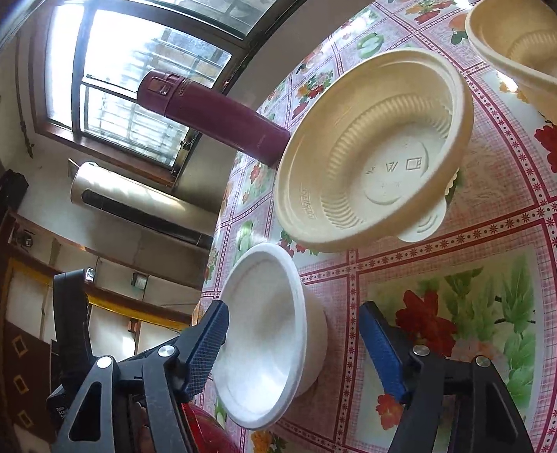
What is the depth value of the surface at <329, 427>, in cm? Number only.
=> 9.7
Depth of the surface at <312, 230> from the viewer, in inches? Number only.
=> 5.0
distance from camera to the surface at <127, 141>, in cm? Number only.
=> 163.8
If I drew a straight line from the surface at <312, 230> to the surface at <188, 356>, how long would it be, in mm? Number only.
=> 88
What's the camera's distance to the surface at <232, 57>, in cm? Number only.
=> 100.4
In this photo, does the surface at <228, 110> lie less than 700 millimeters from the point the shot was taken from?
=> Yes.
